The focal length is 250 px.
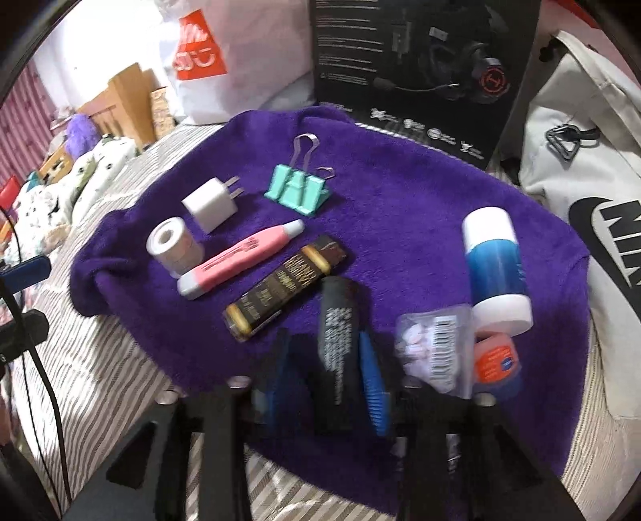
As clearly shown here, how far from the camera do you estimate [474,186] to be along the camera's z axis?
0.149 meters

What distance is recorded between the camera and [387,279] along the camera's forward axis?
5.61 inches

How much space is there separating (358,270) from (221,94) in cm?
24.7

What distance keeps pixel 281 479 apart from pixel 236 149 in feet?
0.832

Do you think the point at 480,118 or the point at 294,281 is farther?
the point at 480,118

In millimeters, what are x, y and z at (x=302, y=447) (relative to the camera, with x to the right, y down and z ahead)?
(-11, 81, 93)

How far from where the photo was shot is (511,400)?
0.100 metres

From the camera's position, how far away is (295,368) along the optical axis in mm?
121

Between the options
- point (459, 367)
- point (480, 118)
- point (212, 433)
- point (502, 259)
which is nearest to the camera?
point (212, 433)

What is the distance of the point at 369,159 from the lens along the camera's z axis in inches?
6.99

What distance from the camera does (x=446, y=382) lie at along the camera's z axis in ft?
0.278

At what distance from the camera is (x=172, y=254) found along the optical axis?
0.131m

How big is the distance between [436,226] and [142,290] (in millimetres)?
216

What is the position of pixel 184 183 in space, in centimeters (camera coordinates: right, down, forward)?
(-12.0, -7.5, 17.3)

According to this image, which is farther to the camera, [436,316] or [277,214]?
[277,214]

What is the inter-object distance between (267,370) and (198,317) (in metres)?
0.077

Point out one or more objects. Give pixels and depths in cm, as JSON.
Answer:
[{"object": "brown bar", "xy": [285, 288], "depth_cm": 13.2}, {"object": "pink pen", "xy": [240, 260], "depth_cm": 14.2}, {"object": "white charger", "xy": [210, 204], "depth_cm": 15.0}, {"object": "orange-lidded tin", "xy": [497, 361], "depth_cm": 9.6}, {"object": "blue-and-white bottle", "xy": [497, 264], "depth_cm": 10.9}, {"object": "green binder clip", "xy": [299, 188], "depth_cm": 16.3}]

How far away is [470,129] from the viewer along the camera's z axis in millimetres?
176
